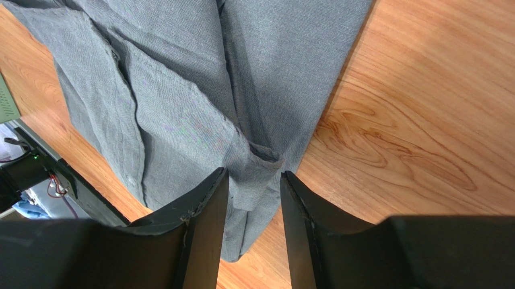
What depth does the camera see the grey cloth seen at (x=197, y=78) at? About 0.156 m
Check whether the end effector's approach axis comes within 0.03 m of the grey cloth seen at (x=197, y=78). No
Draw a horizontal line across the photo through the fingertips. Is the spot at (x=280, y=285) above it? No
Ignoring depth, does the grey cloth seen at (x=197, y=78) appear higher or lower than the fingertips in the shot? Higher
